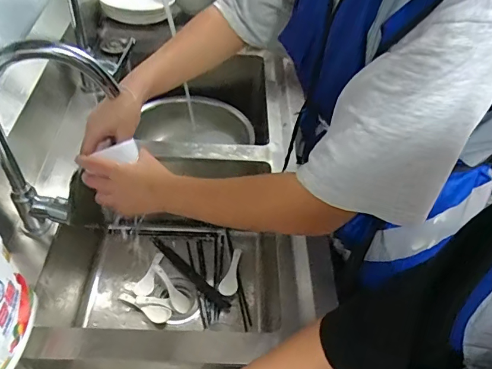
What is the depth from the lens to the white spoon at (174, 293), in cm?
96.4
